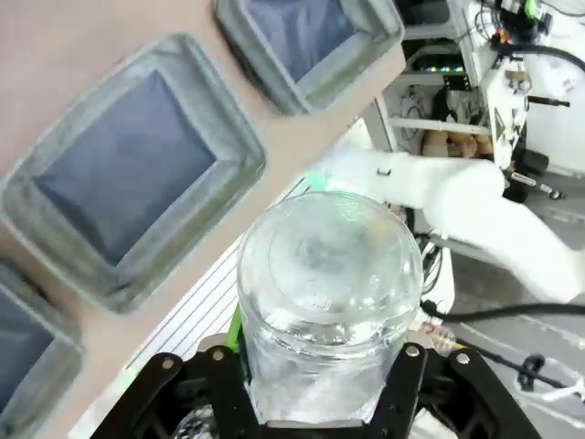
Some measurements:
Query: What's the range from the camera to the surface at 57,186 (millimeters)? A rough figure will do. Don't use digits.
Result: three hundred twenty-one millimetres
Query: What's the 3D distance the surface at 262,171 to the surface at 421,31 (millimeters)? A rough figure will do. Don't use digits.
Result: one thousand four hundred seventy-seven millimetres
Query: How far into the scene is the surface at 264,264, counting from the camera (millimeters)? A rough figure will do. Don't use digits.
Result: one hundred six millimetres
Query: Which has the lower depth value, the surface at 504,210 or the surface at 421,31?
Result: the surface at 504,210
